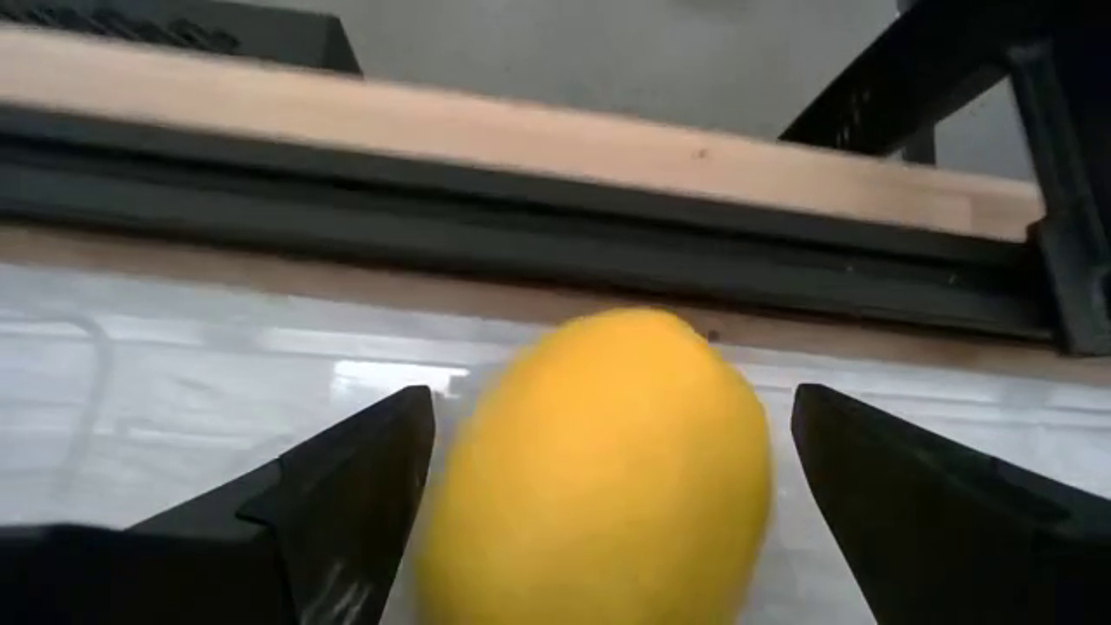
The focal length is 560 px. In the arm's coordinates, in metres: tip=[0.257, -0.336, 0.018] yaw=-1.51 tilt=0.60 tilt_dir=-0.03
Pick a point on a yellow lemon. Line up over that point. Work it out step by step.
Yellow lemon: pixel (598, 469)
Going straight down, the gripper lands at: (613, 410)
Offset right in the image ≈ -0.006 m
Offset up in the image ≈ -0.011 m
Image right, in the arm's axes = (cos(yaw), sin(yaw)) = (cos(-1.51), sin(-1.51)) = (0.061, -0.998)
Image up, in the arm's axes = (-sin(yaw), cos(yaw)) = (0.998, 0.061)
Move = offset right × image right + offset up × image up = -0.006 × (0.061, -0.998) + (-0.011) × (0.998, 0.061) = (-0.011, 0.005) m
New position = tip + move = (0.257, -0.336) + (-0.011, 0.005) = (0.246, -0.331) m
Length of the move = √((-0.011)² + 0.005²) = 0.012 m
Lined up already (within 0.02 m)? 0.012 < 0.02, so yes
